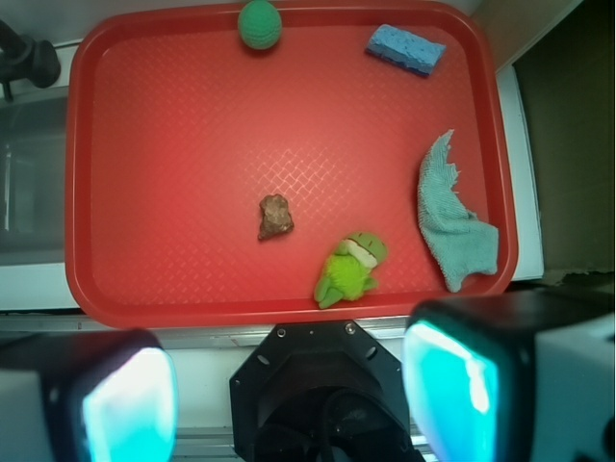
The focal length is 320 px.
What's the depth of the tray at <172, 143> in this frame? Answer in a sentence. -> I'd estimate 29.4 cm.
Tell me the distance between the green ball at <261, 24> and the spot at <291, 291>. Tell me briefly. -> Roughly 24.1 cm.
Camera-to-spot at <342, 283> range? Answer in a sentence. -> Its depth is about 25.8 cm.
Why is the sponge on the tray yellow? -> The sponge is actually blue.
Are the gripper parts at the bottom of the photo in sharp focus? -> No, the gripper fingers at the bottom look blurry, with bright glowing cyan areas.
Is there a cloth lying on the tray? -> Yes, a crumpled cloth is lying on the tray.
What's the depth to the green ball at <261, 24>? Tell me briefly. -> 27.6 cm.
